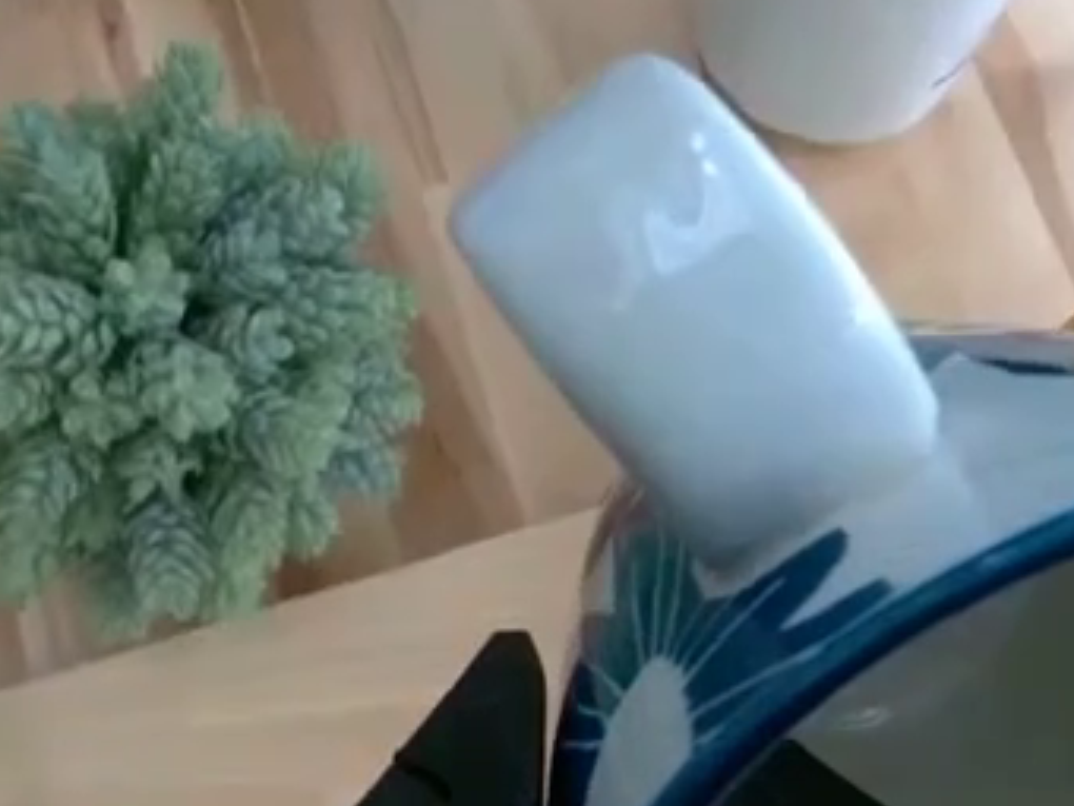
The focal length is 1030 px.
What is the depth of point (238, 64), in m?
0.385
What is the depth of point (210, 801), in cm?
29.0
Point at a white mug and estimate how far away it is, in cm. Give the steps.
Position in the image: (841, 23)
Edge pixels: (699, 36), (983, 36)
Size in pixels = 983 - 699 = 284 px
Physical size ~ 9.6 cm
Distance = focal length * physical size / size in pixels = 1030 * 9.6 / 284 = 34.8 cm
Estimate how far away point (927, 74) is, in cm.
33.9
